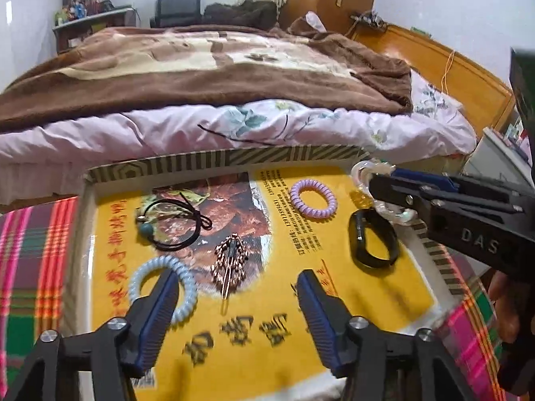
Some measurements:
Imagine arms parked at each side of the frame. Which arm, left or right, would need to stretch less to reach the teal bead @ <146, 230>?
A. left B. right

A

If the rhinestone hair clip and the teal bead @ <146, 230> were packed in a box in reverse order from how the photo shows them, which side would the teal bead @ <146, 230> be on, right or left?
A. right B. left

A

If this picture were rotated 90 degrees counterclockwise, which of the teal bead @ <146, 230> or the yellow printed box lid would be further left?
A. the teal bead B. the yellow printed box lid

A

